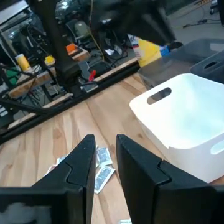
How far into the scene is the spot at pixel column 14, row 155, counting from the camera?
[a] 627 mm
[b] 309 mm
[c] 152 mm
a
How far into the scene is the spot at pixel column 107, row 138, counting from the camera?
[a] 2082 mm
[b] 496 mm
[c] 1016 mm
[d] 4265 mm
b
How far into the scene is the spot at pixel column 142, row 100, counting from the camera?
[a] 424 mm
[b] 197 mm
a
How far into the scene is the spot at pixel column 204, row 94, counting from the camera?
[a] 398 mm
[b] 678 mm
a
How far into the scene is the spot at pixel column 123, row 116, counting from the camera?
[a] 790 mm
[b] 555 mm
b
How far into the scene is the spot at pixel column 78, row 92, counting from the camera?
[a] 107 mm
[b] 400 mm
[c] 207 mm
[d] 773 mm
d
